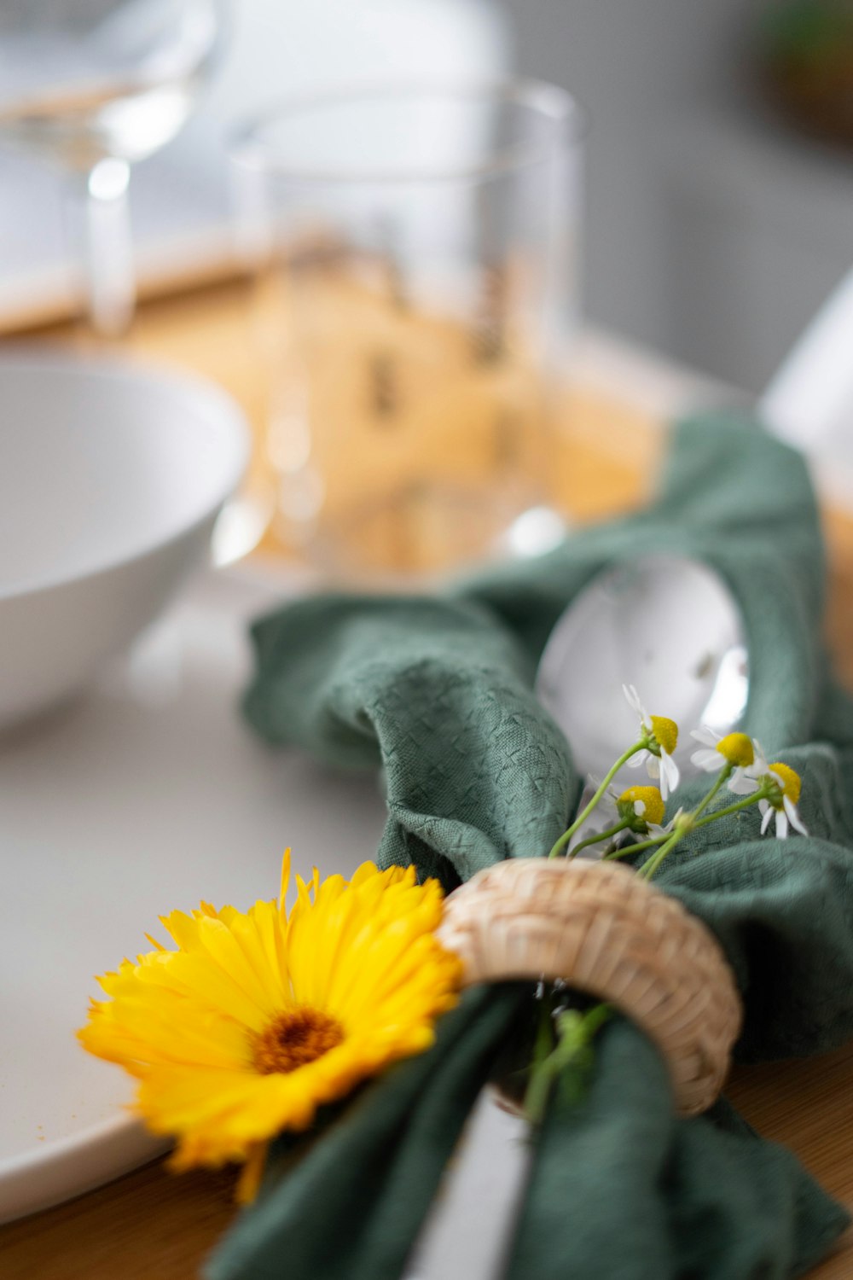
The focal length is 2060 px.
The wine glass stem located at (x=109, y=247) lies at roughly 51.3 centimeters from the camera.
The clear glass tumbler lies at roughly 47.1 centimeters from the camera.
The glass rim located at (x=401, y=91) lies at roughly 49.3 centimeters from the camera.
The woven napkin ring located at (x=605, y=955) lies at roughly 28.5 centimeters from the camera.
